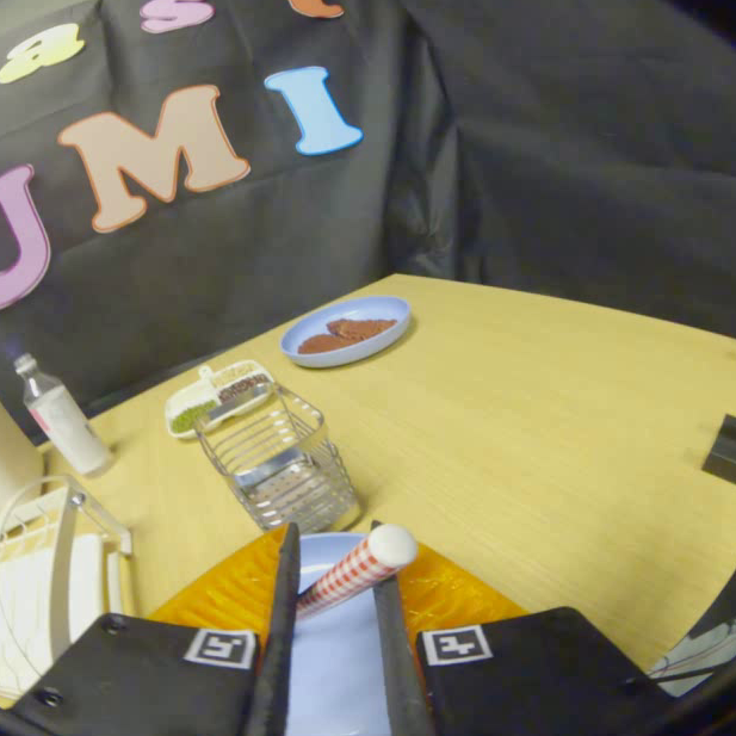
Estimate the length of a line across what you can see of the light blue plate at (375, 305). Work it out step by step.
Real size ≈ 20.7 cm
Opposite edges: (281, 351), (409, 313)
Size in the image = √((409 − 281)² + (351 − 313)²) = 134 px
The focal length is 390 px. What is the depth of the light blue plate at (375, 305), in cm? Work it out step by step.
Distance from the camera = focal length × real size ÷ size in the image = 390 × 20.7 ÷ 134 = 60.2 cm
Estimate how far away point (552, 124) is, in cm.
61.5
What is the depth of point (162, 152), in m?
0.651
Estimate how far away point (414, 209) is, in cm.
89.3
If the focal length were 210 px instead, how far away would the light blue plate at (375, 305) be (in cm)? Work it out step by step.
Distance from the camera = focal length × real size ÷ size in the image = 210 × 20.7 ÷ 134 = 32.4 cm
